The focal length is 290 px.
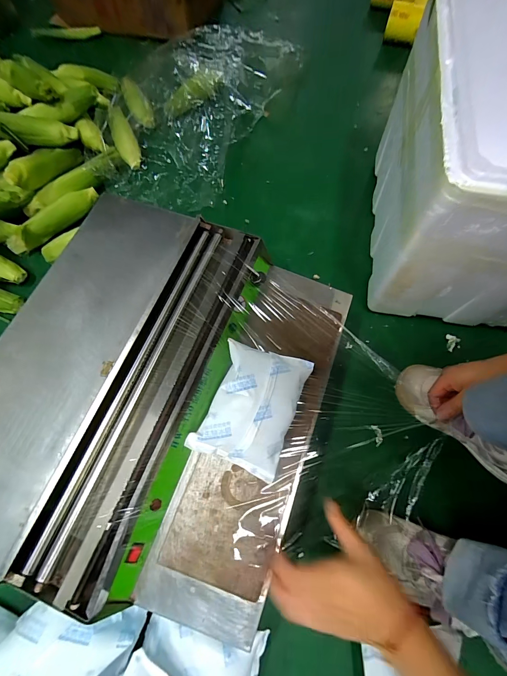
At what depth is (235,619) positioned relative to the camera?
1.122 feet

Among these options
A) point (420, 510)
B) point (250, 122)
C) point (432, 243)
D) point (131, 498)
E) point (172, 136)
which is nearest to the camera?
point (131, 498)

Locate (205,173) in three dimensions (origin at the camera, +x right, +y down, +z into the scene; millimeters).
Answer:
(-118, -411, 736)

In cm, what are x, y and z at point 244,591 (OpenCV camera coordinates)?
(-0.9, 29.6, 34.4)

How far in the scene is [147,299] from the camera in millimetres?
417

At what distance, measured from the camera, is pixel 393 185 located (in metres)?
0.50

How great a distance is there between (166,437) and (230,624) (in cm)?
22.9

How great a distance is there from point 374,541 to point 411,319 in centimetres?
38.7

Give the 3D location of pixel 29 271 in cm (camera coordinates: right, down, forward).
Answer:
(-48.5, -14.5, 65.8)

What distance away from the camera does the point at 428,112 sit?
38.6 cm

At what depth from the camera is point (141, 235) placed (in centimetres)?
46.7

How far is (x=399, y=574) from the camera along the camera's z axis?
1.266 feet

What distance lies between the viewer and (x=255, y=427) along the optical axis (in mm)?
349

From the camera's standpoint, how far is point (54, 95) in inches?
27.60

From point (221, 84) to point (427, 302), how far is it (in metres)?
0.74

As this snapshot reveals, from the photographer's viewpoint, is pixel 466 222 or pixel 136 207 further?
pixel 136 207

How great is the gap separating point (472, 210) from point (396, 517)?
1.376 ft

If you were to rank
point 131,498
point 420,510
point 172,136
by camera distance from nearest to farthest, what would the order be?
point 131,498
point 420,510
point 172,136

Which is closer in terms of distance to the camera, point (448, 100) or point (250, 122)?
point (448, 100)

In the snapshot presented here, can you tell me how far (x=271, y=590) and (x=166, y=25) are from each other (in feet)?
4.72

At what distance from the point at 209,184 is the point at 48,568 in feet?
2.42

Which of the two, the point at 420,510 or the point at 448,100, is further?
the point at 420,510

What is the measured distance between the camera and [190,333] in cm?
39.1
